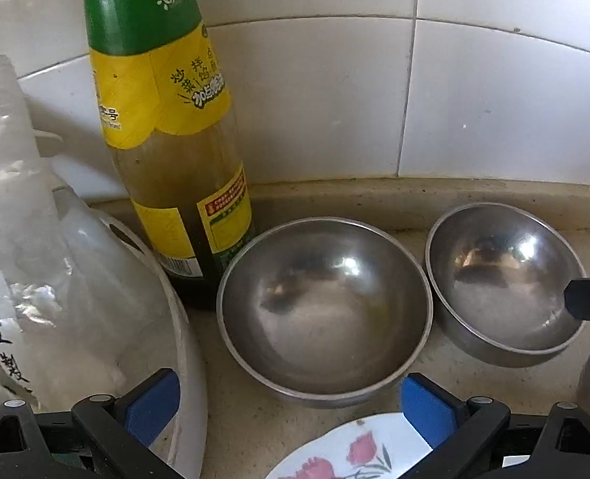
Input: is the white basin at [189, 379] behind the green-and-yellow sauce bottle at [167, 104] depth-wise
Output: yes
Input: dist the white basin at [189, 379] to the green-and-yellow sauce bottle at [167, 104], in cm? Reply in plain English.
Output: Taking depth into account, the white basin at [189, 379] and the green-and-yellow sauce bottle at [167, 104] are 13.1 cm apart.
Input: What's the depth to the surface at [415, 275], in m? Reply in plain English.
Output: The surface at [415, 275] sits 0.221 m from the camera.
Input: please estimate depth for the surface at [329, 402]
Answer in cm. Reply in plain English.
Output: The surface at [329, 402] appears at a camera distance of 17.9 cm.
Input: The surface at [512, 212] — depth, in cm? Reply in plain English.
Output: Looking through the camera, the surface at [512, 212] is about 24.8 cm away.
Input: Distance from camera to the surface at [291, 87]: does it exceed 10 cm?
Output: yes
